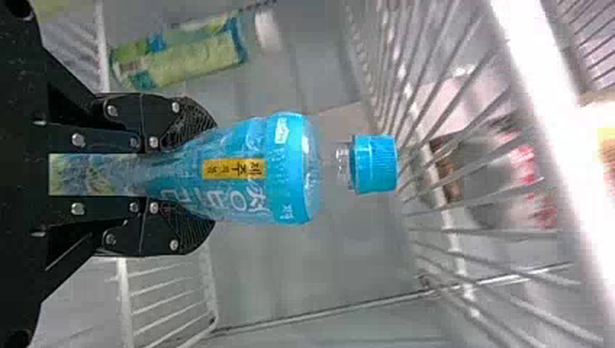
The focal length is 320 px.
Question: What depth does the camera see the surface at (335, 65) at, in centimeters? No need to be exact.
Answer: ~48 centimeters.

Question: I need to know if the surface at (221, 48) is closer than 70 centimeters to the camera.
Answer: Yes.

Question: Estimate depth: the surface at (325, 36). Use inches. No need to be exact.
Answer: ~19 inches.

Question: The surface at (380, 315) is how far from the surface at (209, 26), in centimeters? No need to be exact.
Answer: ~36 centimeters.

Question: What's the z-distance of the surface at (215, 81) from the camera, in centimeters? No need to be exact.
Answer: ~51 centimeters.

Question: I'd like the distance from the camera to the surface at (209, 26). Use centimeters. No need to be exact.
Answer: ~32 centimeters.

